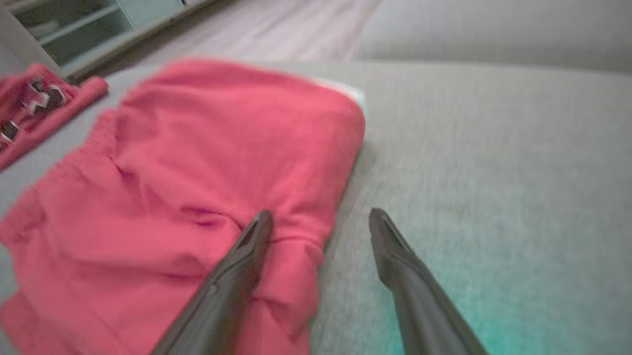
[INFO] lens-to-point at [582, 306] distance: 3.1 inches
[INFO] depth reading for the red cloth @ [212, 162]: 4.3 inches
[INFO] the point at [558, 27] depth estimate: 11.1 inches
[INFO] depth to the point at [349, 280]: 3.9 inches
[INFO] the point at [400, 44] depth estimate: 14.0 inches
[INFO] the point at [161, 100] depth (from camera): 4.6 inches
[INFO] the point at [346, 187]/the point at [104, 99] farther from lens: the point at [104, 99]
